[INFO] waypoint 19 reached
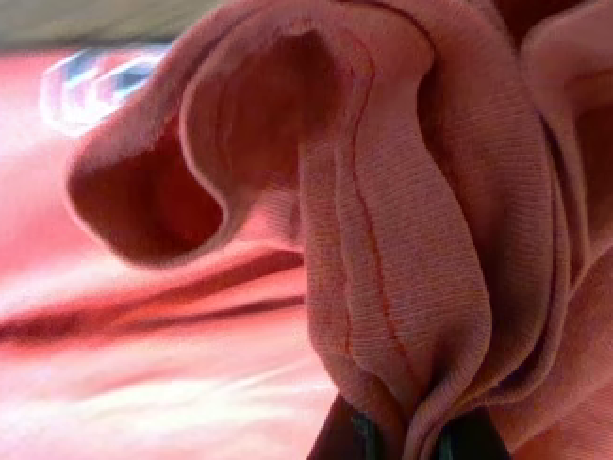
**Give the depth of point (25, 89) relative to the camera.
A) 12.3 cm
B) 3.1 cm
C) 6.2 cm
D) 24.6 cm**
D) 24.6 cm

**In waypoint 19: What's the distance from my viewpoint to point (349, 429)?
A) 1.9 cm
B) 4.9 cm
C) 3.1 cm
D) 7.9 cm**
D) 7.9 cm

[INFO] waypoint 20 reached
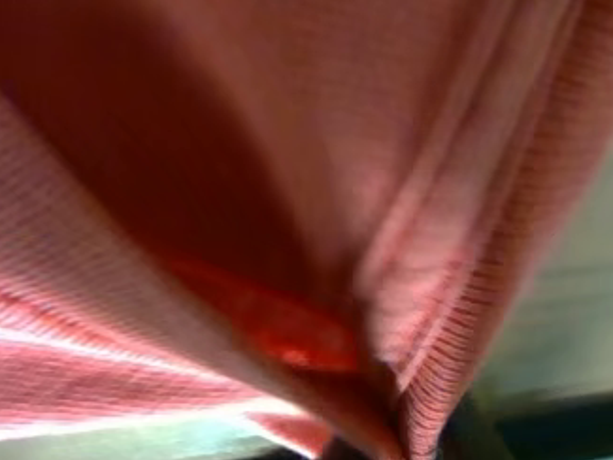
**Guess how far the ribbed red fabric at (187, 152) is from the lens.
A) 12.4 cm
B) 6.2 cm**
A) 12.4 cm

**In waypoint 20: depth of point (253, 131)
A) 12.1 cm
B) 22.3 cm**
A) 12.1 cm

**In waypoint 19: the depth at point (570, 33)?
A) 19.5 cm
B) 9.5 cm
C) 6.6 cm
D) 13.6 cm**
D) 13.6 cm

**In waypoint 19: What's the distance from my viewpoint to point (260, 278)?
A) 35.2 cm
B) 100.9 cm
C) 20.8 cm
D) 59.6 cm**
C) 20.8 cm

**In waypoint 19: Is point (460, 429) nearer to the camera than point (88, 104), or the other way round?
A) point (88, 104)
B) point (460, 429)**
B) point (460, 429)

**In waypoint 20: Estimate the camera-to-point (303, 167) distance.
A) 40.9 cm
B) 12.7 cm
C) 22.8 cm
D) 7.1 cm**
B) 12.7 cm

